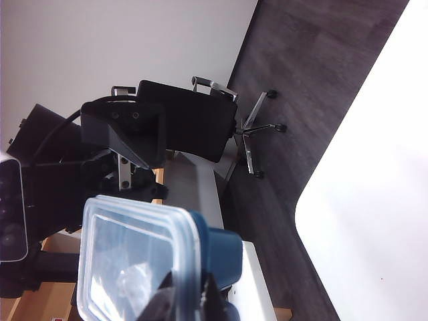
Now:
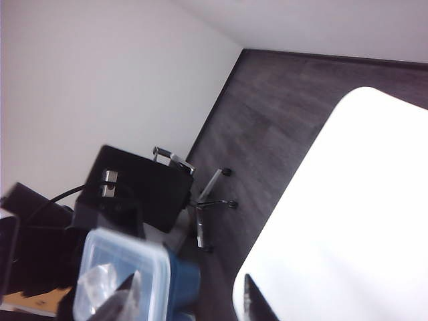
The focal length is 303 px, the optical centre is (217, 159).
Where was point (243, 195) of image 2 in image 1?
[291, 117]
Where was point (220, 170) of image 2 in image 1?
[264, 93]
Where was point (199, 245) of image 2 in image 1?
[250, 172]
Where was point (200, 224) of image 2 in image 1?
[248, 151]
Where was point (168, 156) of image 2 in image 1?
[208, 84]
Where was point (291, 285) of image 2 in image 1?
[371, 211]
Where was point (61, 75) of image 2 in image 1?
[87, 11]
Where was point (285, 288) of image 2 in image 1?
[362, 214]
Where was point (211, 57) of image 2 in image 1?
out of view
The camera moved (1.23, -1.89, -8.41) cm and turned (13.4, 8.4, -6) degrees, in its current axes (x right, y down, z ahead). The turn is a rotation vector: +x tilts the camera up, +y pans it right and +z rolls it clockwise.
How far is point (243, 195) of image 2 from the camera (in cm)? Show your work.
Match in image 1: (291, 117)
Lens distortion: small
With the camera's turn undone = (291, 117) rotated by (-13.4, -8.4, 6) degrees = (245, 194)
Parallax in x = 245 − 243 = 2 px, too small to triangulate
Estimated depth ≈ 224.6 cm
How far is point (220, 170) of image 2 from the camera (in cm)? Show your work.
Match in image 1: (264, 93)
Lens distortion: small
With the camera's turn undone = (264, 93) rotated by (-13.4, -8.4, 6) degrees = (221, 168)
Parallax in y = 168 − 170 = -2 px, too small to triangulate
Estimated depth ≈ 276.0 cm
